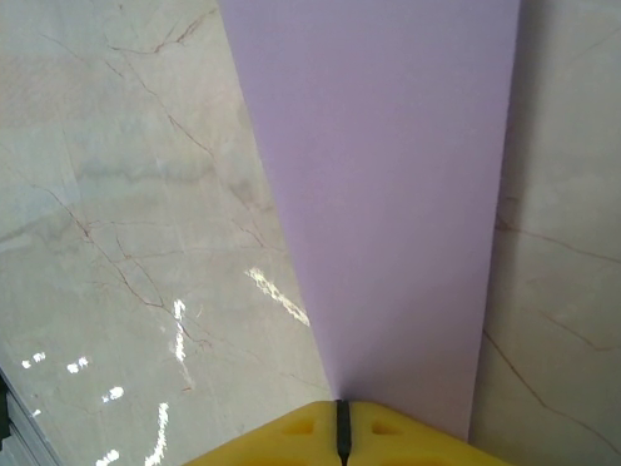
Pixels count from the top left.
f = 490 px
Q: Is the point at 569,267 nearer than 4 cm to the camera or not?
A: No.
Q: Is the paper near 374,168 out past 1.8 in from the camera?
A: Yes.
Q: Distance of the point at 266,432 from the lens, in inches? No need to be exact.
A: 3
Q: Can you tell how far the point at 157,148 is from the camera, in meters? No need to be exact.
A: 0.12
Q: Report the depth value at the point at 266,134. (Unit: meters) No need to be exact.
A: 0.09
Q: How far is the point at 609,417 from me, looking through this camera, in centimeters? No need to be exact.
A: 6
